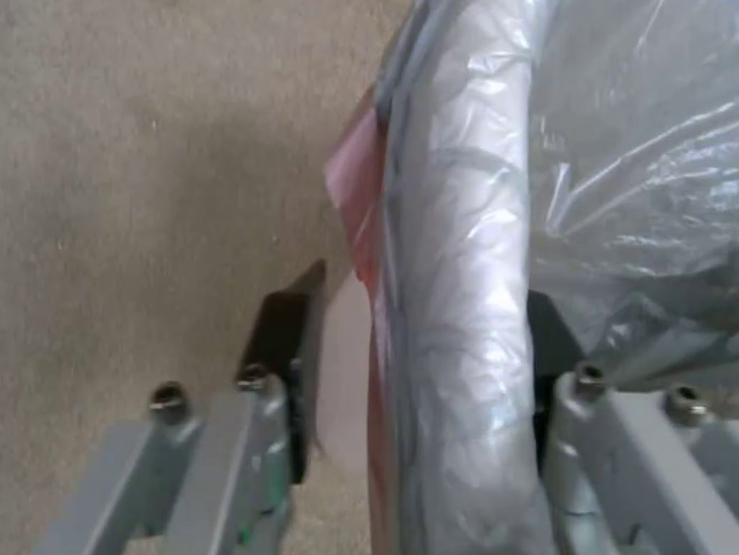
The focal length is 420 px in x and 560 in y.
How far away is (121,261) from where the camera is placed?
0.960 ft

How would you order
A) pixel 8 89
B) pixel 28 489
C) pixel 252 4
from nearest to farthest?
pixel 28 489, pixel 8 89, pixel 252 4

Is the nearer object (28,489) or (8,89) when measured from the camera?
(28,489)

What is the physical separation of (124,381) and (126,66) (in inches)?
7.04

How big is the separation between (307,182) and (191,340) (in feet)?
0.43

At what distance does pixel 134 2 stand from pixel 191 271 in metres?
0.17

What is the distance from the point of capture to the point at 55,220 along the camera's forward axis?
0.930 feet

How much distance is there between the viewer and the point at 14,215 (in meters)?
0.28

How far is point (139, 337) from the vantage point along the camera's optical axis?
0.944 ft

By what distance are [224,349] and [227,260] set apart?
0.05 metres

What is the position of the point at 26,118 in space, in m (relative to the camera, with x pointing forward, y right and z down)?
(0.287, -0.243, -0.084)

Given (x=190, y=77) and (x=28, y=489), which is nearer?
(x=28, y=489)

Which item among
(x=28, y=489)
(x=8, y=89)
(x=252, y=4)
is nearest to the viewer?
(x=28, y=489)

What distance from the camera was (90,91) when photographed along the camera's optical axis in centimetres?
30.3

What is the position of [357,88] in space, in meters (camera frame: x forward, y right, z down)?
(0.378, -0.011, -0.128)

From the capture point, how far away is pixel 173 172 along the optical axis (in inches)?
12.33

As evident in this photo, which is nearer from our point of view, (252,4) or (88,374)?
(88,374)

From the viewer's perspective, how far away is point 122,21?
0.32 m

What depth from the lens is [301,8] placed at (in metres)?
0.37

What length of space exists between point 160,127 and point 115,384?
146 millimetres

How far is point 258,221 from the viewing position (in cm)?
32.9

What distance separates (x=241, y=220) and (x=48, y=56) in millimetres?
163

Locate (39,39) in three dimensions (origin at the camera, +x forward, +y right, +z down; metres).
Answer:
(0.298, -0.241, -0.131)
